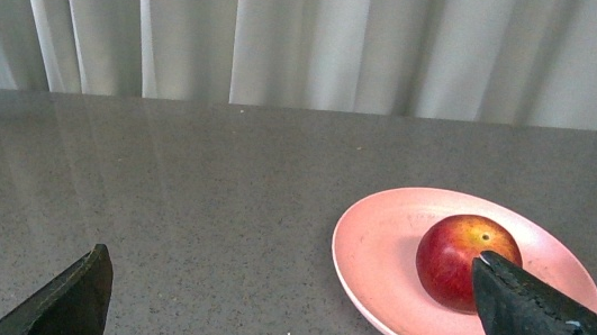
### Along the approach direction, how far must the gripper still advance to reach the plate at (x=377, y=253), in millimetres?
roughly 265 millimeters

### If you want to line up with the plate at (x=377, y=253), is it a left or a right move?
right

### What advance is still needed to bring the fingertips level with the apple at (x=455, y=253), in millimetres?
roughly 200 millimeters

### How far should the hand move laterally to line up with the apple at (x=455, y=253), in millimetres?
160 millimeters right

